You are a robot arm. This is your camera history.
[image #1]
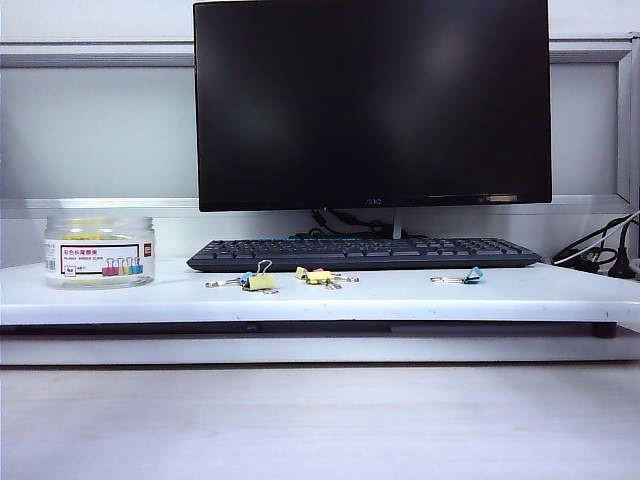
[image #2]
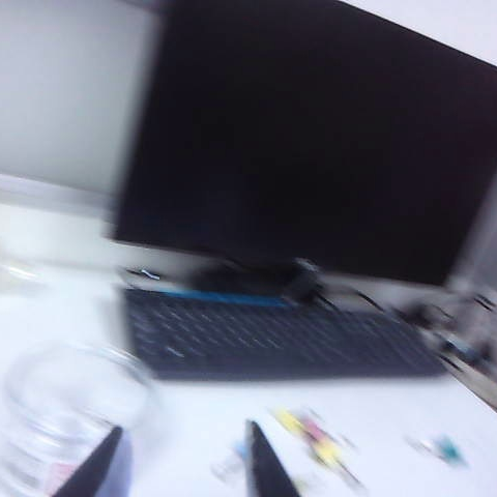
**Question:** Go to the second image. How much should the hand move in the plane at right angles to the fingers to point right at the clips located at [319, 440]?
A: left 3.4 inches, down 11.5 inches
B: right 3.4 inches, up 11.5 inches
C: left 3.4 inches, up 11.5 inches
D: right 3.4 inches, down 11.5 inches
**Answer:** D: right 3.4 inches, down 11.5 inches

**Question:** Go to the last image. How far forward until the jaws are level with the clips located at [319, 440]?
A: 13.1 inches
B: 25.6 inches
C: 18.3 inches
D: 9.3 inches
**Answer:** D: 9.3 inches

